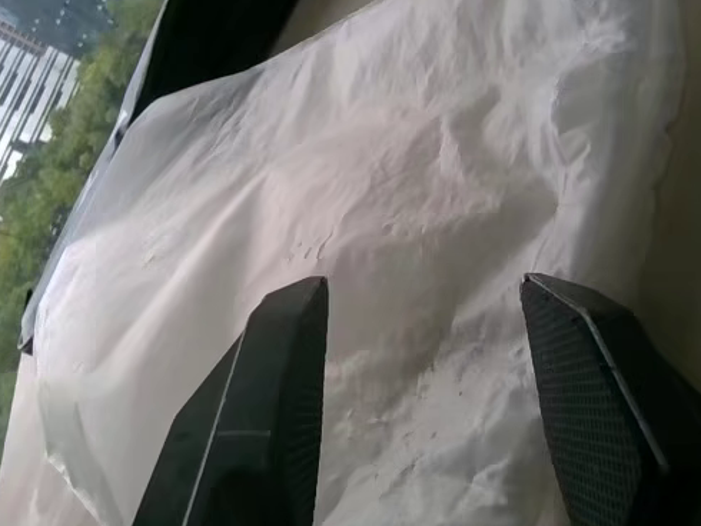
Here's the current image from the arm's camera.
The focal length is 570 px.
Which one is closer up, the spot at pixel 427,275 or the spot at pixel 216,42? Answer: The spot at pixel 427,275.
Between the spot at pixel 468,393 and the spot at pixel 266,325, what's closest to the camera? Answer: The spot at pixel 266,325.
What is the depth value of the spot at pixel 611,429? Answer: 67 mm.
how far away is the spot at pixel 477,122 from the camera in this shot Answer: 143 mm.
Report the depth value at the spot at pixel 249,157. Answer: 213 mm.
